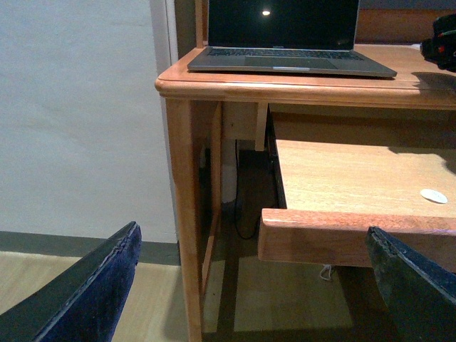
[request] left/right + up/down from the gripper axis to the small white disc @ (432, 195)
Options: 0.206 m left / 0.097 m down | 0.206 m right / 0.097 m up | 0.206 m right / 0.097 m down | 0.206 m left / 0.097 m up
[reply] 0.206 m right / 0.097 m down
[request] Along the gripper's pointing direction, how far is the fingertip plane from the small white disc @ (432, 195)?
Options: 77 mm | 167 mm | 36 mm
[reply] 167 mm
